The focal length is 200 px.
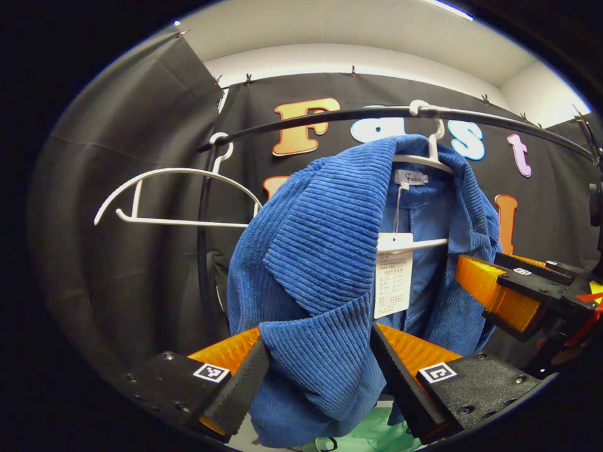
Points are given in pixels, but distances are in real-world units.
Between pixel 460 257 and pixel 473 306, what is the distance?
78 mm

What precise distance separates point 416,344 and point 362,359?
3.8cm

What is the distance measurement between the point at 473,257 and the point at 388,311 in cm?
11.5

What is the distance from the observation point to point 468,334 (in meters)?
0.144

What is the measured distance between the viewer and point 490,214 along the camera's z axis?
0.590 ft

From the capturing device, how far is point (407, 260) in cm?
17.9

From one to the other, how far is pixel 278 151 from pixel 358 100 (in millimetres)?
436

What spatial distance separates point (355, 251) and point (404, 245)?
9.3 centimetres

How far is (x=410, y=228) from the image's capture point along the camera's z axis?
18.0 cm

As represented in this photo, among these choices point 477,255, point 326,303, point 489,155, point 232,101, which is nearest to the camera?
point 326,303

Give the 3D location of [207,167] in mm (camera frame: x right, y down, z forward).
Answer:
(-181, -123, 338)

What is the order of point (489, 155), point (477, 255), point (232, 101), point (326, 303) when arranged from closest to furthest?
1. point (326, 303)
2. point (477, 255)
3. point (489, 155)
4. point (232, 101)

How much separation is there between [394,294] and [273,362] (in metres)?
0.140

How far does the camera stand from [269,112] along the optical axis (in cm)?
76.1

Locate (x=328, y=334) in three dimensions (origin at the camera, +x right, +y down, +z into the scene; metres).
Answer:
(0.013, 0.071, 0.099)

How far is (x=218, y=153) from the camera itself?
1.132 feet

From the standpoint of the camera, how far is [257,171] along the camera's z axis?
2.443 ft

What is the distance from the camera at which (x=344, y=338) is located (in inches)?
3.98

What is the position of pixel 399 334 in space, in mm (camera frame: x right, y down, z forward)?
(64, 85, 107)

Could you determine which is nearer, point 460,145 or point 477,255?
point 477,255

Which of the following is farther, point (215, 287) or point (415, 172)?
point (215, 287)

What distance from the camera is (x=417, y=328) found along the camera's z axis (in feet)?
0.669

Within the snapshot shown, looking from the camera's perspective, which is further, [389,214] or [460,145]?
[460,145]
